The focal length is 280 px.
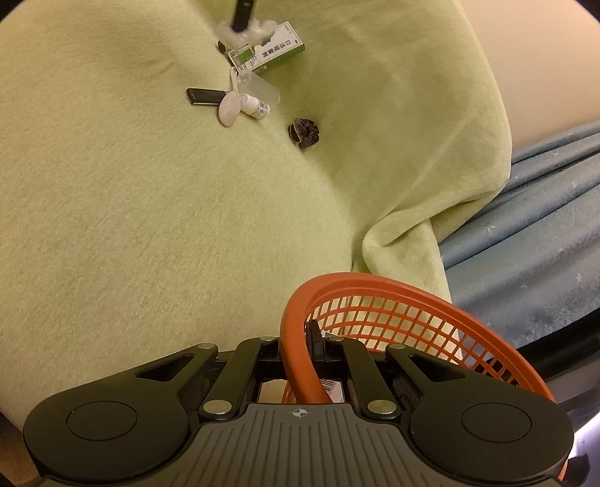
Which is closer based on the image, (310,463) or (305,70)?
(310,463)

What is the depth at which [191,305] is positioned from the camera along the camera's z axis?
22.5cm

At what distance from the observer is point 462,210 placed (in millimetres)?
548

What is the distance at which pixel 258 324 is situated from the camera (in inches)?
11.32

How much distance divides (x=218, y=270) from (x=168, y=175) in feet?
0.34

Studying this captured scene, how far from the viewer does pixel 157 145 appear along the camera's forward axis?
0.24 meters

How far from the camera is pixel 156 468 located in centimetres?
3.8

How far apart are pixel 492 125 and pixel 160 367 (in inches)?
25.32

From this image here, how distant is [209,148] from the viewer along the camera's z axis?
0.30m

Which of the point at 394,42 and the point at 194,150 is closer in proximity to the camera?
the point at 194,150

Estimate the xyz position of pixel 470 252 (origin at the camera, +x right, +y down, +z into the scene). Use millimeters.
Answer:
(379, -35, 503)

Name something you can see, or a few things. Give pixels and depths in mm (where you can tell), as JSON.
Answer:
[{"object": "white plastic spoon", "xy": [229, 106], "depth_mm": 340}, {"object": "blue starred fabric", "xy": [525, 232], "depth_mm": 422}, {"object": "small white dropper bottle", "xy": [257, 108], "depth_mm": 389}, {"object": "orange plastic basket", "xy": [393, 311]}]

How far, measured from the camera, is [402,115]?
450 millimetres

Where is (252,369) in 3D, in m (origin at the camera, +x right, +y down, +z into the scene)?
(-0.010, 0.028, 0.076)

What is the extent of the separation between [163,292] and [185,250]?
46 millimetres

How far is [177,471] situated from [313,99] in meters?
0.58

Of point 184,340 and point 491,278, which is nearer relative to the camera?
point 184,340

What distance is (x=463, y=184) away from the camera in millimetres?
492
